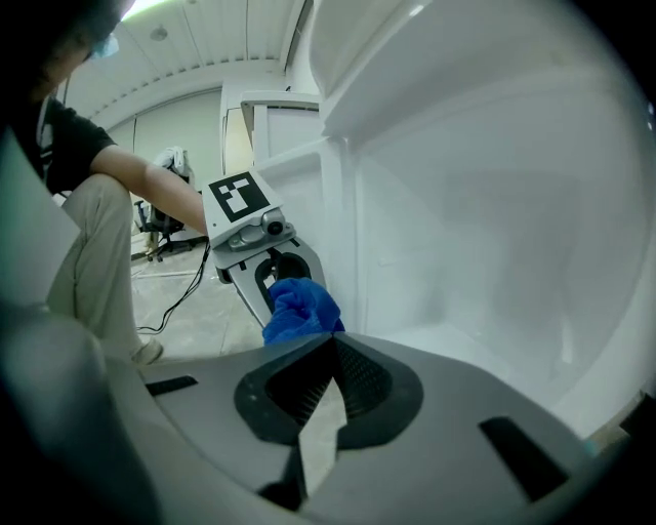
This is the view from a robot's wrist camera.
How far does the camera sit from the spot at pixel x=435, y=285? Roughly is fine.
26 centimeters
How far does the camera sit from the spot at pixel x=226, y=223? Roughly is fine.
13 centimeters
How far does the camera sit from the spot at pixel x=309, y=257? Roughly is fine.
19 centimeters
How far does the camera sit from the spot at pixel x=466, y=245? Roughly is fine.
20 centimeters
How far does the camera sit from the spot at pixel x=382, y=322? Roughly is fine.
26 centimeters
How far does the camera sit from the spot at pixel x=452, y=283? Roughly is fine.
23 centimeters
